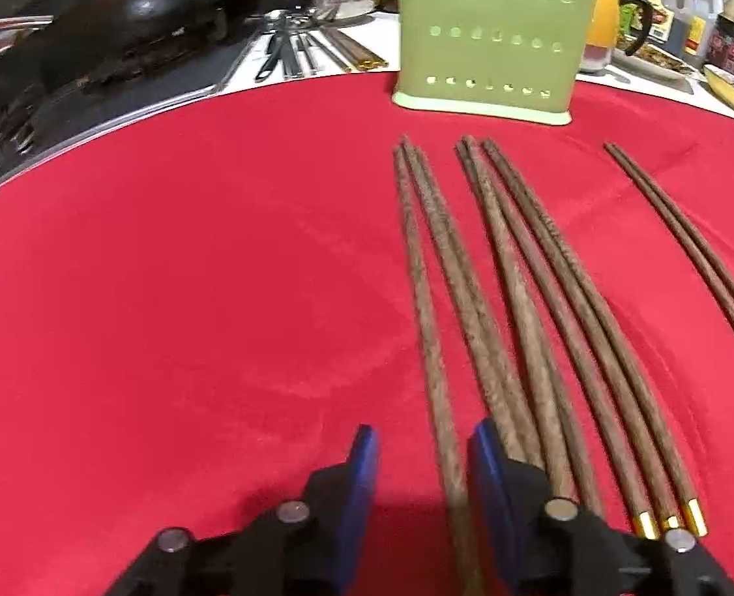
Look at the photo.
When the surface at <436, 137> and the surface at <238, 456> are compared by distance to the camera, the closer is the surface at <238, 456>.
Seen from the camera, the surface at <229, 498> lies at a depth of 12.0 cm.
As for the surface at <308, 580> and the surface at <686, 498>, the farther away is the surface at <686, 498>.
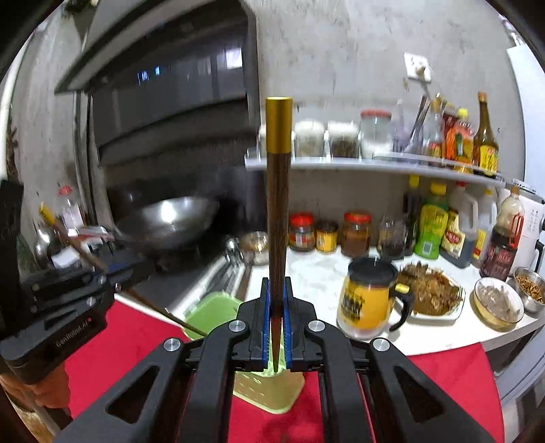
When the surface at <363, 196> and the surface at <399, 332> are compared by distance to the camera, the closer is the surface at <399, 332>.
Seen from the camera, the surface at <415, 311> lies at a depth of 33.6 cm.
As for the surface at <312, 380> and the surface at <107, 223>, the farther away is the surface at <107, 223>.
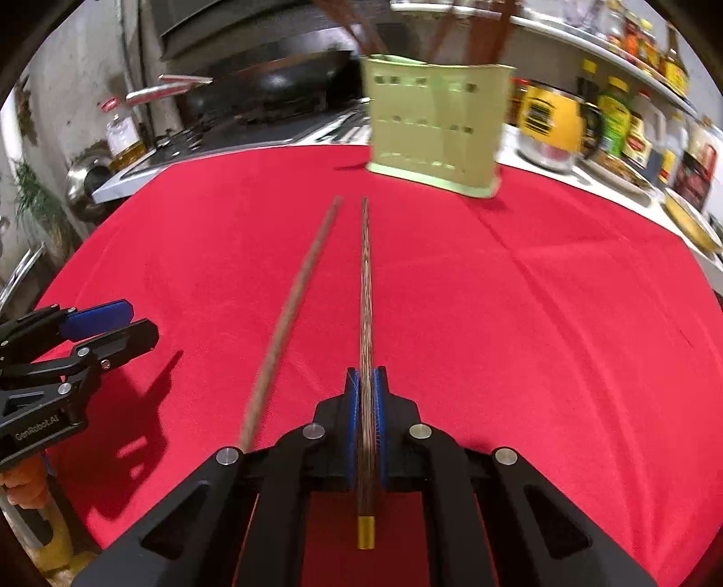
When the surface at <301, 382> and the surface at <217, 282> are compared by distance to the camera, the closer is the surface at <301, 382>.
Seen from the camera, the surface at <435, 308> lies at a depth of 16.0 cm.
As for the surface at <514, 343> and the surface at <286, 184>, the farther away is the surface at <286, 184>.
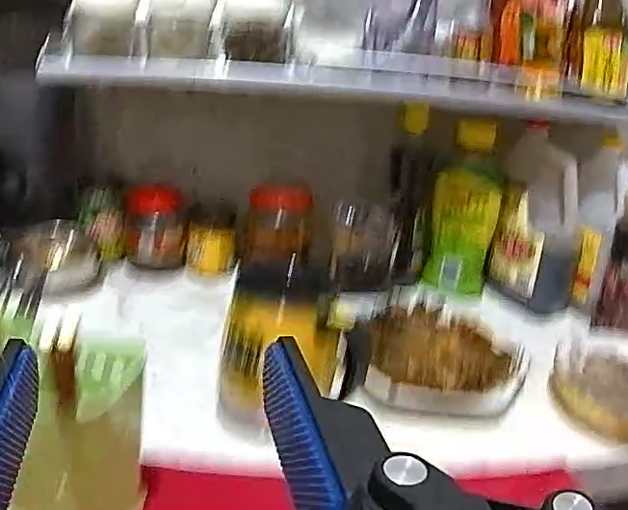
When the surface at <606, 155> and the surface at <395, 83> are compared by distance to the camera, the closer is the surface at <395, 83>.
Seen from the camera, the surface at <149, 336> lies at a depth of 65.2 cm.
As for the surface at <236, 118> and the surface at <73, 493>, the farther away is the surface at <236, 118>.
